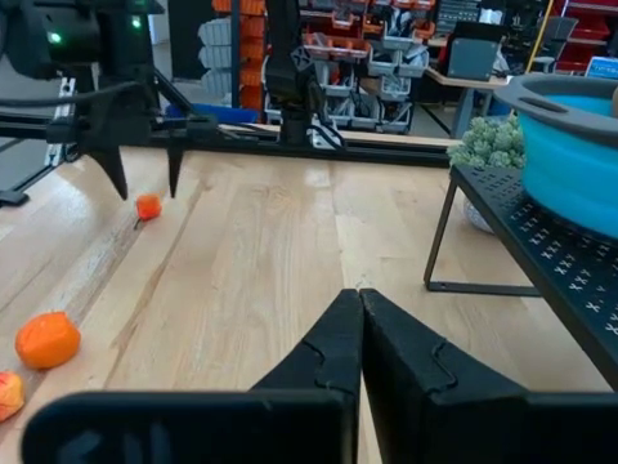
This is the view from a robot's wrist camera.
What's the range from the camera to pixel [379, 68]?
around 221.7 cm
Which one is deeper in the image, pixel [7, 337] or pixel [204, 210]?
pixel [204, 210]
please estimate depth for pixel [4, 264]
around 41.7 cm
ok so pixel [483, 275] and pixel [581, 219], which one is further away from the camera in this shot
pixel [483, 275]
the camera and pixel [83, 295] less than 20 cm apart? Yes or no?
no
